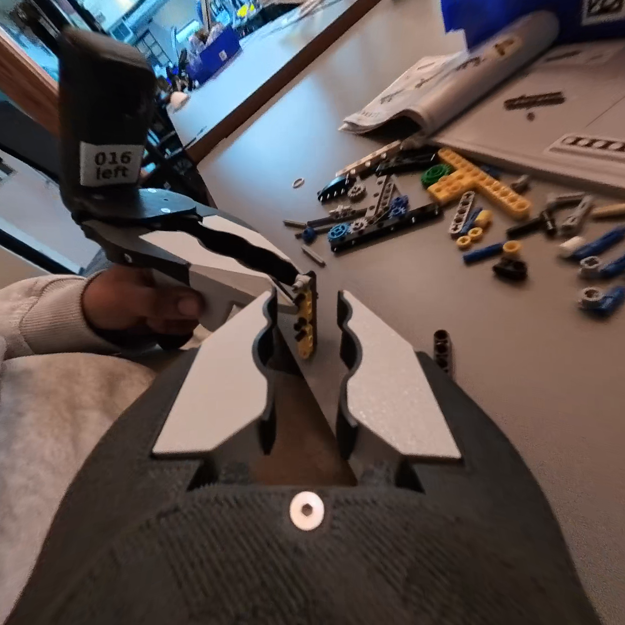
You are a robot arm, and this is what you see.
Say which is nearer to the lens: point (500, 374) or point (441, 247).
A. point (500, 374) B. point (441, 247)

A

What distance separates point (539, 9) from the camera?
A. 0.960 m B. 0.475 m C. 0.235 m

C

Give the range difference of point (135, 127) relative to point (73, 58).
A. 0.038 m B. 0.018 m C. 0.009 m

A

